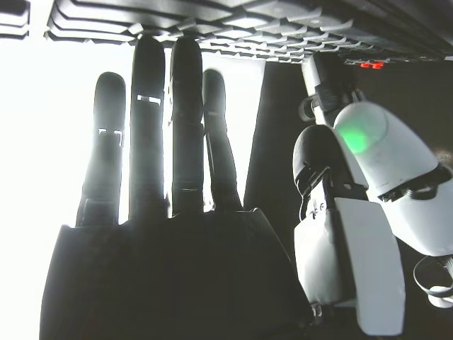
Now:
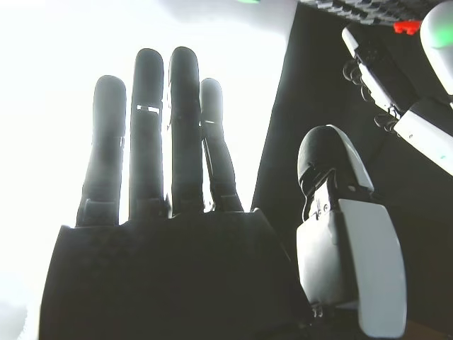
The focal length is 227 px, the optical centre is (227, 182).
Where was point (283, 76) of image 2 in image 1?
[260, 108]
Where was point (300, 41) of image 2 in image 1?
[275, 74]
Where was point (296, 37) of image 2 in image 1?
[271, 71]
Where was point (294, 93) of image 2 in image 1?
[273, 124]
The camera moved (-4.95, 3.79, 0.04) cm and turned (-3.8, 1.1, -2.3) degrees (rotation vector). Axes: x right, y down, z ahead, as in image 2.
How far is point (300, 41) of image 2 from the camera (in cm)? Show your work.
Same point in image 1: (275, 74)
Lens distortion: too large to triangulate
Depth ≈ 45.0 cm
